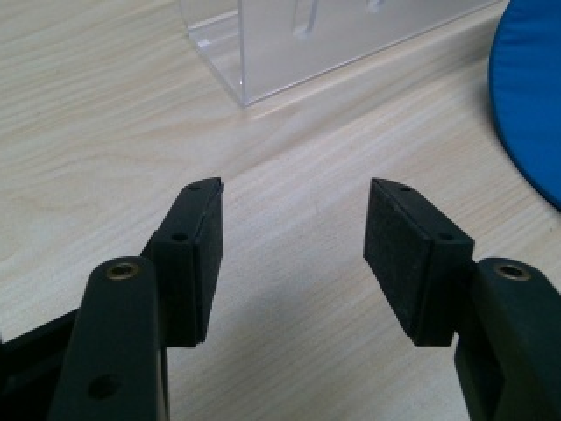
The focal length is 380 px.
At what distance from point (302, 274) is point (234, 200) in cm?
4.0

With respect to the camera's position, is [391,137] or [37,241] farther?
[391,137]

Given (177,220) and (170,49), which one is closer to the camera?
(177,220)

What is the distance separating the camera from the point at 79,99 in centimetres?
17.5

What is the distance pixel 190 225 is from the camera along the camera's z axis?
3.10 inches

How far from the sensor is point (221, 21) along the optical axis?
0.208 metres

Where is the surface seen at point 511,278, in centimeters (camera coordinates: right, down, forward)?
(4.2, 1.2, 7.0)

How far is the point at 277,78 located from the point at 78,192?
0.324 ft

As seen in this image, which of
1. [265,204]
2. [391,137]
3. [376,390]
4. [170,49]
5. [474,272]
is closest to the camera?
[474,272]

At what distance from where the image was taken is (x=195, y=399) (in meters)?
0.114

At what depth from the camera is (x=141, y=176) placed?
154mm

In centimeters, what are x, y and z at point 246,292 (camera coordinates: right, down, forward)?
(-1.2, 2.8, 13.2)

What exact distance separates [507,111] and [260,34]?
0.378 ft

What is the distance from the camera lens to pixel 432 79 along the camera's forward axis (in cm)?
19.2

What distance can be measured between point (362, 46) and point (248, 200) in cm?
10.3

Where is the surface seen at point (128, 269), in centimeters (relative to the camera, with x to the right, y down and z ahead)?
(-2.9, 1.1, 7.2)

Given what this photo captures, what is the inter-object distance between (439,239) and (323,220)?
75mm

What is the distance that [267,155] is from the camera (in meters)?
0.163

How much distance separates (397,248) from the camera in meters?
0.087

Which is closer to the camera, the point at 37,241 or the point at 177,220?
the point at 177,220

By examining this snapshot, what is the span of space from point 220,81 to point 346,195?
0.280 ft

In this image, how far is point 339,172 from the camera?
160 millimetres

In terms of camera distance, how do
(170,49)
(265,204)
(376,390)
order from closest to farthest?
(376,390), (265,204), (170,49)
